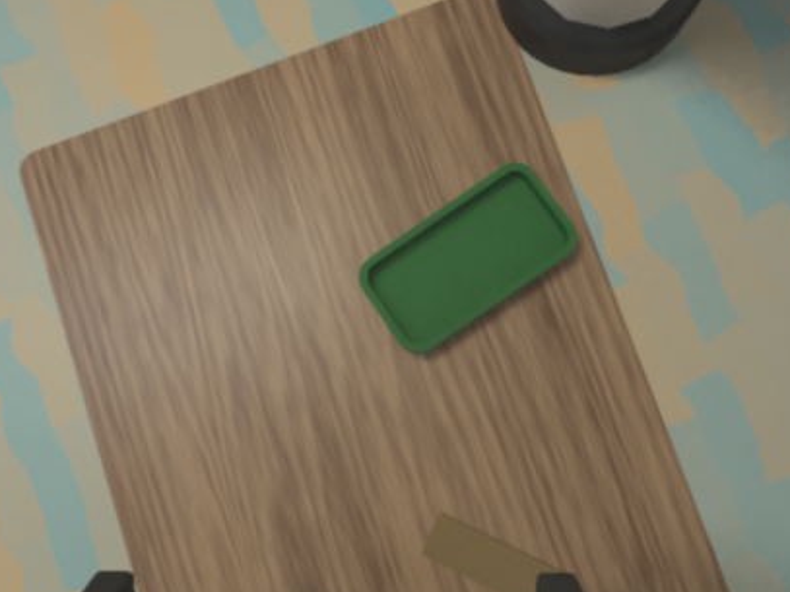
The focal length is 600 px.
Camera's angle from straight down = 9°
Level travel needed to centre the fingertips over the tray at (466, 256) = 0.119 meters
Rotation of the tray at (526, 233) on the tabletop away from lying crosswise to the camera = 34°
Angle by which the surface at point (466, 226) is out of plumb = 90°
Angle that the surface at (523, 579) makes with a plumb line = 90°
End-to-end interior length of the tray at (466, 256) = 0.082 meters
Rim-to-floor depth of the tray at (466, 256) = 0.008 meters
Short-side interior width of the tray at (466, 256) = 0.040 meters
